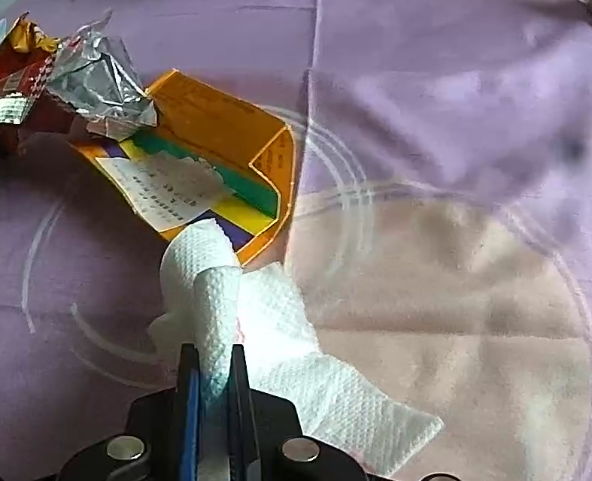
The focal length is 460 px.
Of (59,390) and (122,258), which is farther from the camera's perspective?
(122,258)

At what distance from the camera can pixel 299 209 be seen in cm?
19.1

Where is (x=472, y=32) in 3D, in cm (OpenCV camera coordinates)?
(12.0, -13.3, 26.7)

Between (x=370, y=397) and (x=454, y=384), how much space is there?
1.22 inches

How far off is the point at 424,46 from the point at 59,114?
0.21m

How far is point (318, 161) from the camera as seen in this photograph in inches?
8.13

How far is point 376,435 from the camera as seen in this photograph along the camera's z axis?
130 millimetres

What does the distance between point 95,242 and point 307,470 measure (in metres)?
0.15

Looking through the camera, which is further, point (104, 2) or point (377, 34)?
point (104, 2)

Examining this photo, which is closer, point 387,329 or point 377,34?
point 387,329

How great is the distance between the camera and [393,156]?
0.670ft

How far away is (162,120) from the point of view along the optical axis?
8.19 inches

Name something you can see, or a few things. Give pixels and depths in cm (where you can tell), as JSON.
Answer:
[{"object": "orange box", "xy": [211, 152], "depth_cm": 19.0}, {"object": "white paper towel", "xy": [249, 325]}]

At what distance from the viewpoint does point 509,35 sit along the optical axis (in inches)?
10.44

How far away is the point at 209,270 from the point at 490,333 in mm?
100

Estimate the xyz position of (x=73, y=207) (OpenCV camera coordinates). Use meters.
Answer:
(-0.106, -0.016, 0.204)

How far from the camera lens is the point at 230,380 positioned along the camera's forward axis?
0.338 feet

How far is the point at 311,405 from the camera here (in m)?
0.13
